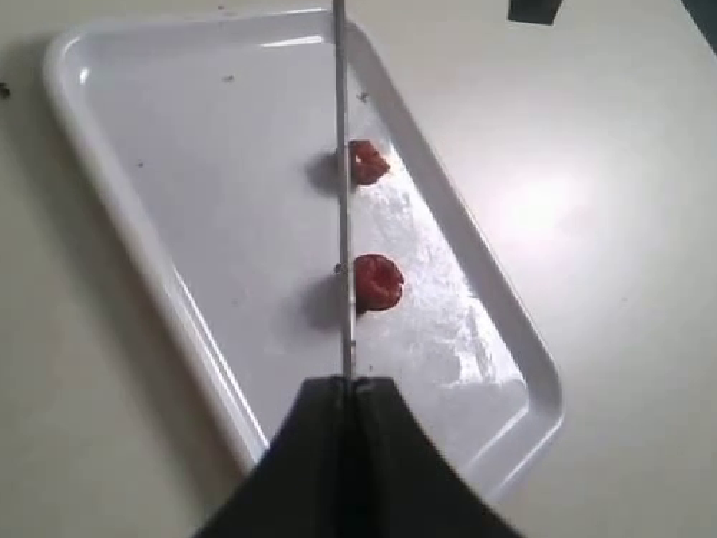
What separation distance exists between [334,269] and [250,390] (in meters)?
0.075

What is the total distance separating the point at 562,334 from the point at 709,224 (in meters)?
0.261

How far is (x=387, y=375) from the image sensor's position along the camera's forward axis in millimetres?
320

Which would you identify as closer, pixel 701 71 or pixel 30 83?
pixel 30 83

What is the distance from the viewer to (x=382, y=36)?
0.417 meters

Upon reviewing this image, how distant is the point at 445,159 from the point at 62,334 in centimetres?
24.3

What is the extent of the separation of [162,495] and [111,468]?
0.020 meters

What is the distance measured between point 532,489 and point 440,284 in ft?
0.357

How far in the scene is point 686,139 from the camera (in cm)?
63.6

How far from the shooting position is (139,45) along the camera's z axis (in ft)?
0.980

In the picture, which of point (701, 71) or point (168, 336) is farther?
point (701, 71)

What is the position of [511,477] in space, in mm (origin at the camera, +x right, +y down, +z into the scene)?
(71, 97, 337)

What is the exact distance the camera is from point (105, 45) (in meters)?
0.286

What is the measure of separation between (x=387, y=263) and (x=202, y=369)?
0.322 feet

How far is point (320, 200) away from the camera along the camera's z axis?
334 mm

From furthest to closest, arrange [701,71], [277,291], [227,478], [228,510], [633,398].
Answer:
1. [701,71]
2. [633,398]
3. [277,291]
4. [227,478]
5. [228,510]

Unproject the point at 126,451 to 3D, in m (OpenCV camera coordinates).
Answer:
(-0.078, 0.061, 0.240)

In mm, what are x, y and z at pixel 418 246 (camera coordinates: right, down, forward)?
(31, -12, 364)

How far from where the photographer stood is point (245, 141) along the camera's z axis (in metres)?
0.319

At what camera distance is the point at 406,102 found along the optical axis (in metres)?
0.390

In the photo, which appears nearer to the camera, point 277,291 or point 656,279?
point 277,291

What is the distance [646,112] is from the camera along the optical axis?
606 millimetres

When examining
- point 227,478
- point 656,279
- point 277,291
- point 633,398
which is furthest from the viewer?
point 656,279
